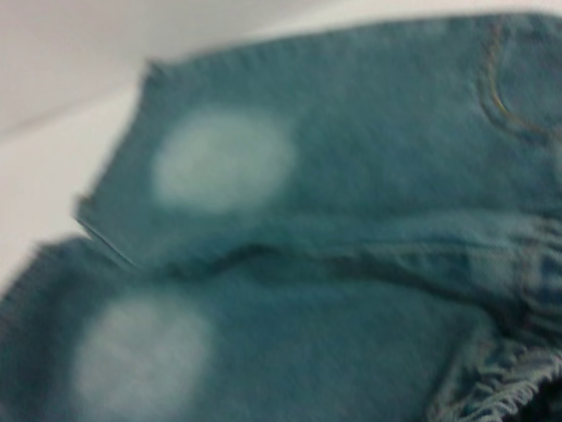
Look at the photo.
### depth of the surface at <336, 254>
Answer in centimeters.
Roughly 32 cm

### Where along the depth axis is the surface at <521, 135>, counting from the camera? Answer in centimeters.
Roughly 29 cm

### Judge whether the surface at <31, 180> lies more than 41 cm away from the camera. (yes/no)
Yes

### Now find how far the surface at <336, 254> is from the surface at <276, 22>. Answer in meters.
Roughly 0.26 m

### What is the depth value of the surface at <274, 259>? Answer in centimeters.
Roughly 36 cm

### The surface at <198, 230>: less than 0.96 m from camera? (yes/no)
Yes

